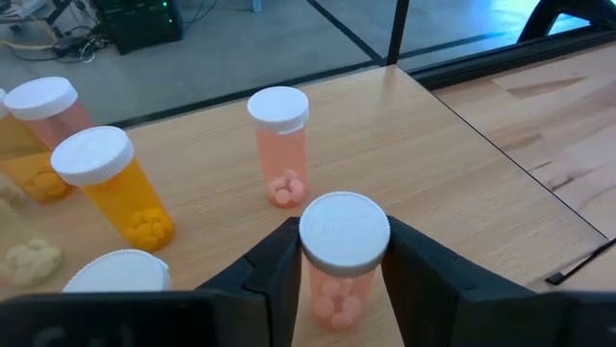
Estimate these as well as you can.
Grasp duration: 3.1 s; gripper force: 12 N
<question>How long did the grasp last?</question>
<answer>The grasp lasted 3.1 s.</answer>
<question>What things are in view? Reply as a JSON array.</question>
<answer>["bottles with white caps", "wooden tabletop", "black gripper fingers", "cables", "floor"]</answer>
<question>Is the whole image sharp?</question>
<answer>No, the image is somewhat soft, and the dark gripper in the foreground is blurry.</answer>
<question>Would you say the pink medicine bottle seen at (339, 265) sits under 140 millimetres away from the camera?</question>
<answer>yes</answer>
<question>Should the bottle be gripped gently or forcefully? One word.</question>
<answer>Gently</answer>
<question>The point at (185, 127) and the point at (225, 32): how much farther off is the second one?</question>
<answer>2175 millimetres</answer>
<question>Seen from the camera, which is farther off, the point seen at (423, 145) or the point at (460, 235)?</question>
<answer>the point seen at (423, 145)</answer>
